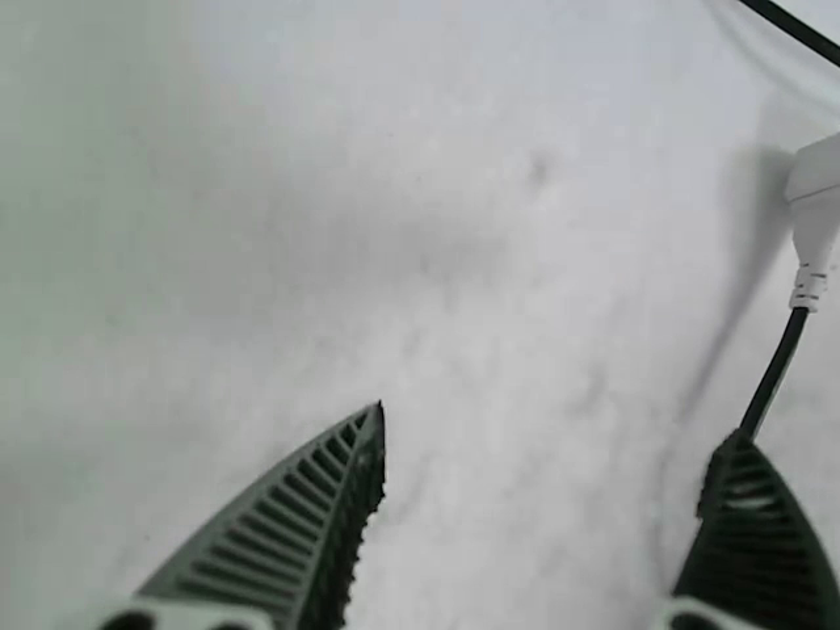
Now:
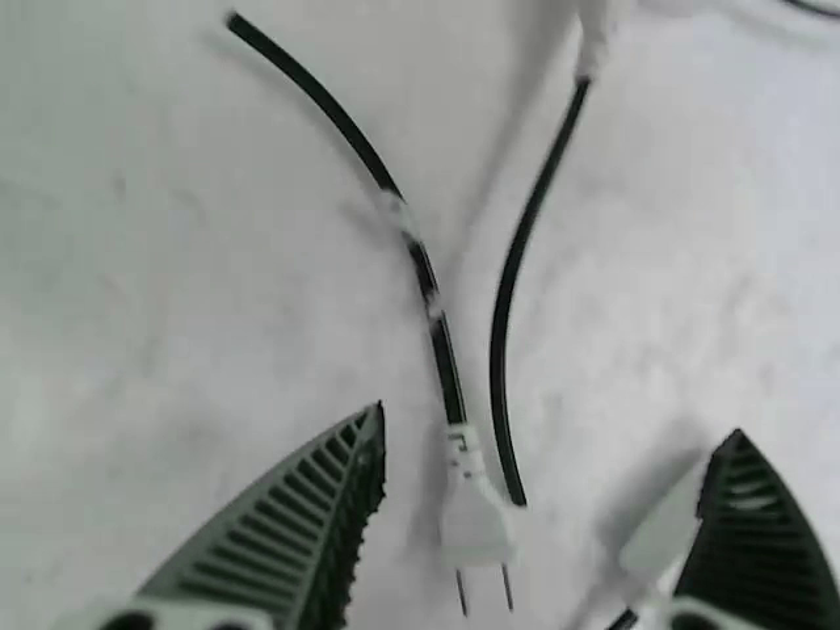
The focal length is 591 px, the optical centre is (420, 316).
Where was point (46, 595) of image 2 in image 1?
out of view
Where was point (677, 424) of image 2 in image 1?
out of view
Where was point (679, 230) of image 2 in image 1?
out of view
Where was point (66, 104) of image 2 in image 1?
[375, 278]
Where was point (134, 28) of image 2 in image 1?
[437, 223]
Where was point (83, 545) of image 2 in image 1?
out of view
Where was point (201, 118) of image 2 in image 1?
[477, 302]
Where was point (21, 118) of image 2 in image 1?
[339, 285]
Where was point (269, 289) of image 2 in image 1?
[510, 456]
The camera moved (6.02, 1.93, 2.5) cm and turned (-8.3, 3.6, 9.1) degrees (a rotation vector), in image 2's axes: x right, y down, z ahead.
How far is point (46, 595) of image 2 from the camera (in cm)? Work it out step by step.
Same point in image 1: out of view, so can't triangulate
Estimated depth ≈ 14.8 cm
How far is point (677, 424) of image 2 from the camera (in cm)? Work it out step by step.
Same point in image 1: out of view, so can't triangulate
Estimated depth ≈ 18.6 cm
